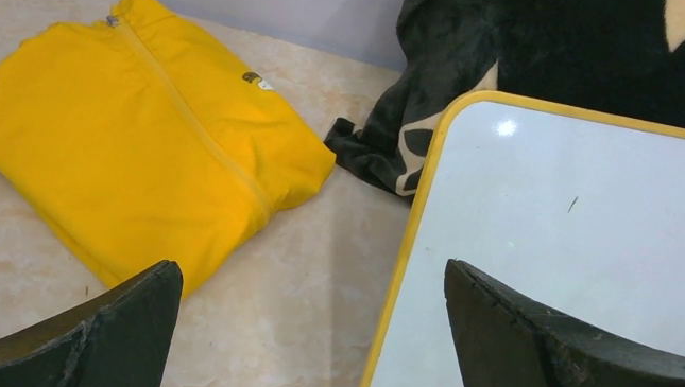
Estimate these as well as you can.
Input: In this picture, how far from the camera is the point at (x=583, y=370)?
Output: 2.9 inches
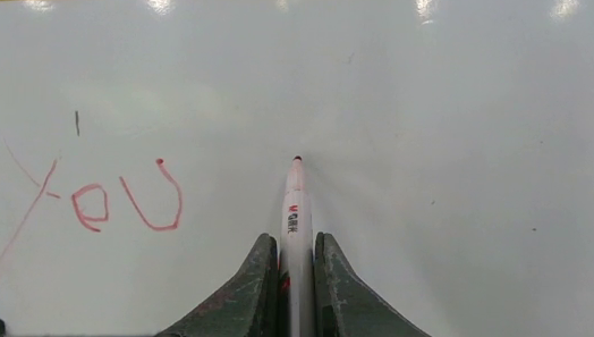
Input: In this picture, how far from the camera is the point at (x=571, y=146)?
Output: 7.5 inches
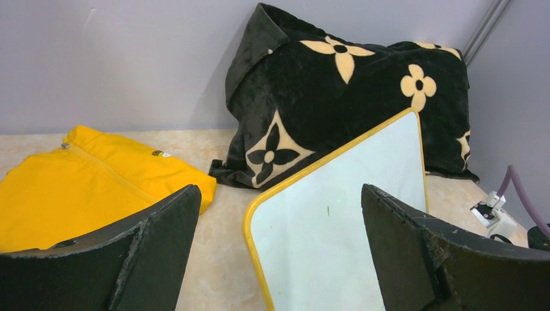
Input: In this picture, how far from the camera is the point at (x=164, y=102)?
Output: 25.2 inches
